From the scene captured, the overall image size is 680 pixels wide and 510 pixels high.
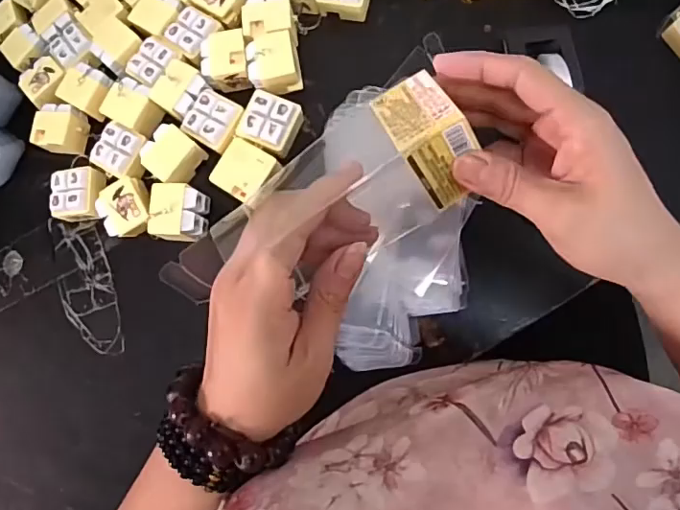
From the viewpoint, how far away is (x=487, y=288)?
0.480 metres

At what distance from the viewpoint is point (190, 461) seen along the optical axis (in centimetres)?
28.9

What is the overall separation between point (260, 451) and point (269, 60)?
0.331m

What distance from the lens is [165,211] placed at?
47.5 cm

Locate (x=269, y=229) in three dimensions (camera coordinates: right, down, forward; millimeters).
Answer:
(-31, -11, 261)

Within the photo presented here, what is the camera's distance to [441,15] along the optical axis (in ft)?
1.757

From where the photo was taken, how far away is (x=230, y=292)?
27.3cm

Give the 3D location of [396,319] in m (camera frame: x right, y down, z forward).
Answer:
(0.044, 0.050, 0.450)

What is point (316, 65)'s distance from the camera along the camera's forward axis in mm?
525

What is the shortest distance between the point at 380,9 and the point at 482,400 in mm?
398

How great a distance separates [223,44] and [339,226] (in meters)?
0.287

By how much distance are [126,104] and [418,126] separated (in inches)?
13.18

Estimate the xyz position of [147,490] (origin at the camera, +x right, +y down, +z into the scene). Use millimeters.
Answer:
(-113, 139, 314)

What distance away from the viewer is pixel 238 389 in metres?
0.272

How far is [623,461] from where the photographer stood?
21.7cm

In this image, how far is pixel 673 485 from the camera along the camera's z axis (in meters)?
0.200

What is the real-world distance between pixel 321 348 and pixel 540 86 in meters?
0.159
